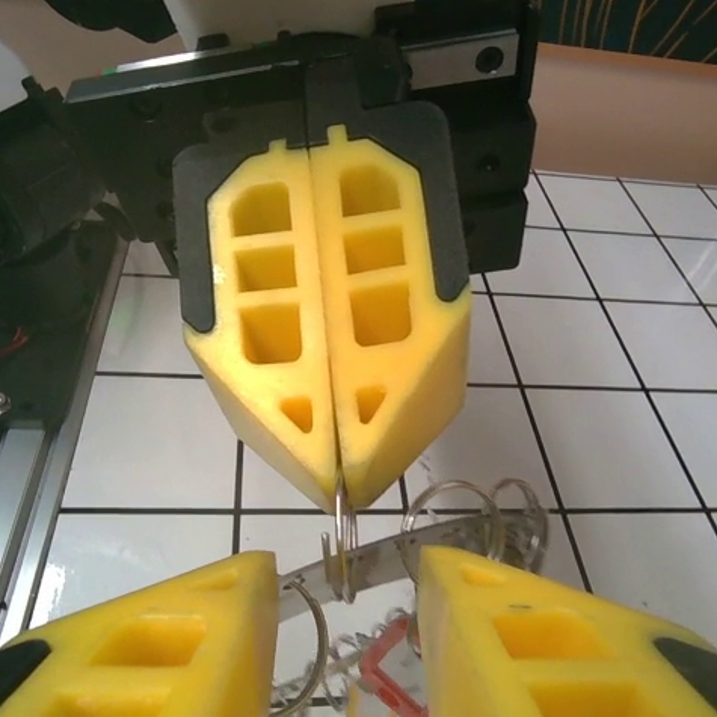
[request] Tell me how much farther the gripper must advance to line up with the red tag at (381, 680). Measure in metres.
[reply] 0.121
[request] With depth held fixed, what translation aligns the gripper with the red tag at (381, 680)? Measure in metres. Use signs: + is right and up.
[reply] 0.019, -0.195
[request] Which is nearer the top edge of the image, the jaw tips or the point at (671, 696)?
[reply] the jaw tips
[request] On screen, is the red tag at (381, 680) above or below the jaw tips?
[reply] below
